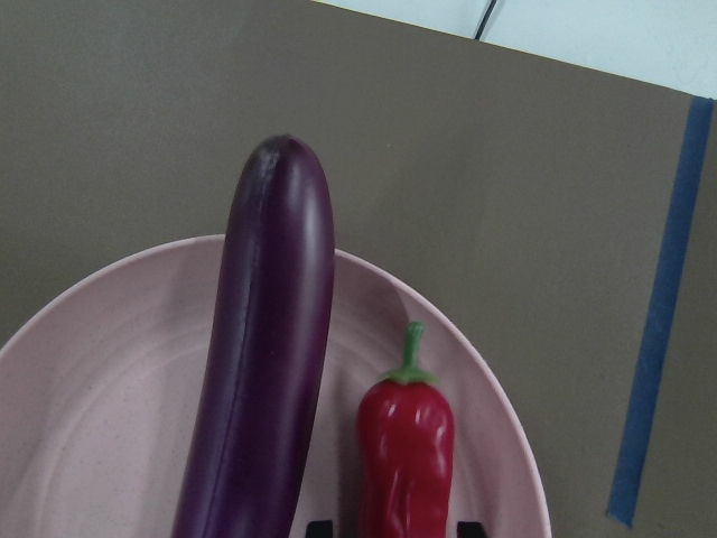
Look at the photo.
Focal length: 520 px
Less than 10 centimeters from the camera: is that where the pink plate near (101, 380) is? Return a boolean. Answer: false
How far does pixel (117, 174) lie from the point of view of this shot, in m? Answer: 0.261
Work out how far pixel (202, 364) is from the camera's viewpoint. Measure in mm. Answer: 223
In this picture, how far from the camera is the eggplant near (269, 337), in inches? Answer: 7.2
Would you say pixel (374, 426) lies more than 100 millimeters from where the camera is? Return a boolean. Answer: true
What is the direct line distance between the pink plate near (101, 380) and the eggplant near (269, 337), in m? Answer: 0.088
